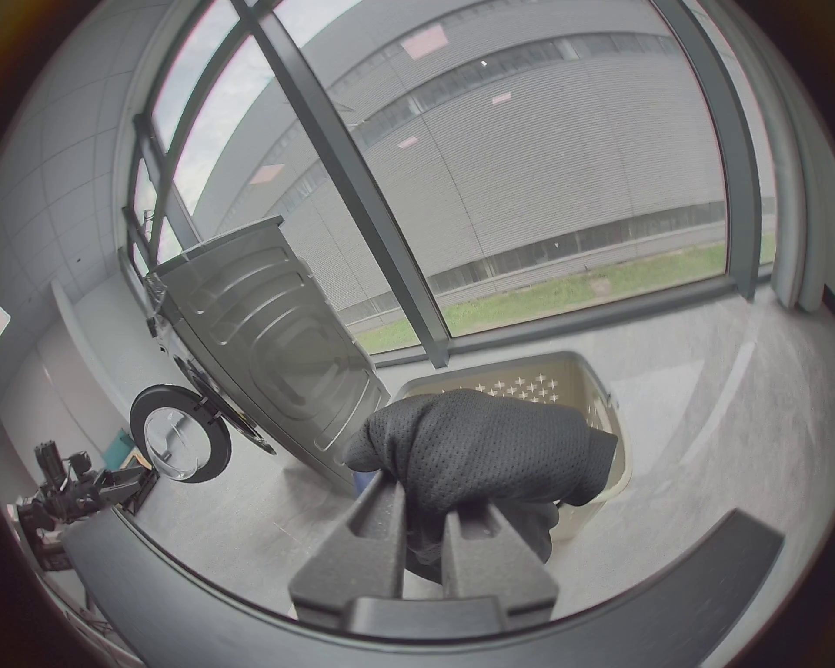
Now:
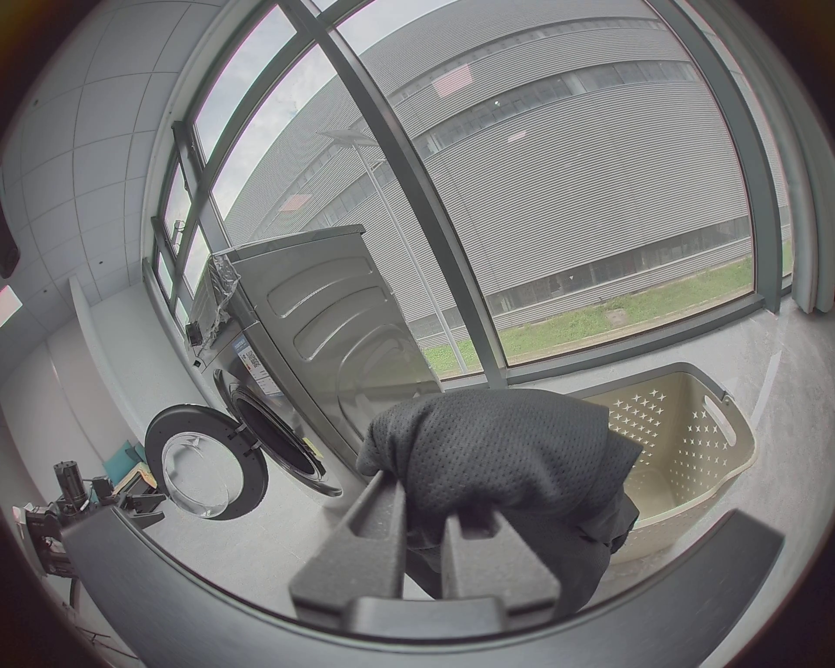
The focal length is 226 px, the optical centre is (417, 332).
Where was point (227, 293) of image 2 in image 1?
[158, 301]
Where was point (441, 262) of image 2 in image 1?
[370, 240]
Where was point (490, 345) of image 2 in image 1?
[425, 319]
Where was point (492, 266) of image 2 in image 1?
[427, 241]
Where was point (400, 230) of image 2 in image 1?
[339, 210]
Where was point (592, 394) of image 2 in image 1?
[471, 375]
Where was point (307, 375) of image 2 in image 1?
[223, 357]
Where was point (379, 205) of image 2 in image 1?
[318, 186]
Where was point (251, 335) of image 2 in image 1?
[179, 330]
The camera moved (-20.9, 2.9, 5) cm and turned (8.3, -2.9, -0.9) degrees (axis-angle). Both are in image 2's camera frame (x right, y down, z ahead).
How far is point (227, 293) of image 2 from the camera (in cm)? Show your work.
Same point in image 1: (158, 301)
Lens distortion: too large to triangulate
Depth ≈ 25.6 cm
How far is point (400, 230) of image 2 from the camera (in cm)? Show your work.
Same point in image 1: (339, 210)
Lens distortion: too large to triangulate
Depth ≈ 88.4 cm
